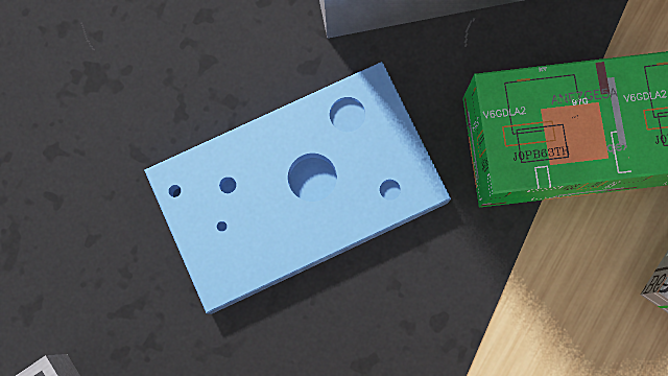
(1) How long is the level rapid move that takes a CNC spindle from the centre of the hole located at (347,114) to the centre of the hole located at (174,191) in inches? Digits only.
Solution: 2.9
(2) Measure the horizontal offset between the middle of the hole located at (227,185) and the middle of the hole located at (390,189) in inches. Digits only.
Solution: 2.5
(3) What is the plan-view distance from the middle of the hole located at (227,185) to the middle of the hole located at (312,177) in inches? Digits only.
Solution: 1.3
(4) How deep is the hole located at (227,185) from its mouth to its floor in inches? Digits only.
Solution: 0.2
